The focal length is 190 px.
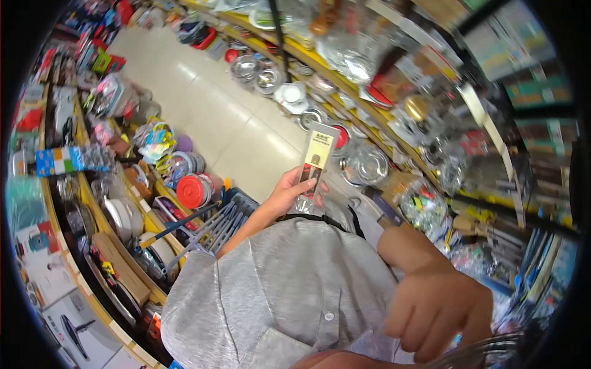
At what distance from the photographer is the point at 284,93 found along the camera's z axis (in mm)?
1236

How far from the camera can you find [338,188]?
152.9 centimetres

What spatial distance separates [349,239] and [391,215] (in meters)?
1.00

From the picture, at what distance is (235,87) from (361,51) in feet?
4.07

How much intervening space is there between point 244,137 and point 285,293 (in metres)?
1.45

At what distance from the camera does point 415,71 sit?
1.398 feet

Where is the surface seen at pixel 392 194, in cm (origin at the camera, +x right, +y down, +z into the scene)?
(56.6, 6.0, 102.1)

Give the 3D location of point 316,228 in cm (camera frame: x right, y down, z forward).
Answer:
(4.3, 9.5, 40.1)

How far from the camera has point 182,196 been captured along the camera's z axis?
3.569ft

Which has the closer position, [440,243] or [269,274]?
[269,274]

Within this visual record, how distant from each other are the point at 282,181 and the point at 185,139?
134.7cm

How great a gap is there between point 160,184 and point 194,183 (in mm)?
307

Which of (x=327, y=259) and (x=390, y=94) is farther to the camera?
(x=390, y=94)

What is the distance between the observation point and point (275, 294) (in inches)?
8.56

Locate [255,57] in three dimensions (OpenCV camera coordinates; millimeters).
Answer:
(-317, -967, 1181)

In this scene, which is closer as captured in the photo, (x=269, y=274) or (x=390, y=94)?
(x=269, y=274)

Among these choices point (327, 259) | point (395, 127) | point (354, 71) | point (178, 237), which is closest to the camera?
point (327, 259)

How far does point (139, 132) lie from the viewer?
1.30 m

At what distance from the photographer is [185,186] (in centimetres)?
112.7

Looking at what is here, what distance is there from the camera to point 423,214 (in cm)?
84.1

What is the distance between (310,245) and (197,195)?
1.01 m

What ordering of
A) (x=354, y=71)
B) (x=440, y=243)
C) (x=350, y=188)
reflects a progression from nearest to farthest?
(x=354, y=71) < (x=440, y=243) < (x=350, y=188)

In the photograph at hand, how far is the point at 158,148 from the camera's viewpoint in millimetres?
1057
